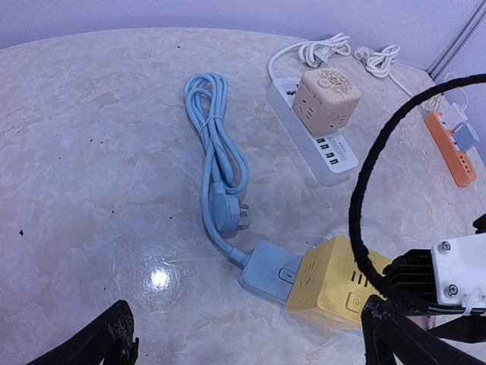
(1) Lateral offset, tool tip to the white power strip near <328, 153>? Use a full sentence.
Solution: The lateral offset of the white power strip near <328, 153> from the gripper fingertips is 10.0 centimetres to the right.
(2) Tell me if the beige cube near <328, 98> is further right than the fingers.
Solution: Yep
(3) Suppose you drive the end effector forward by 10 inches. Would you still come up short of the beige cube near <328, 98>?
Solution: Nope
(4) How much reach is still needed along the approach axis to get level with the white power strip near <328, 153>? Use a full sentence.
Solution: The along-axis distance from the fingertips to the white power strip near <328, 153> works out to 22.7 centimetres.
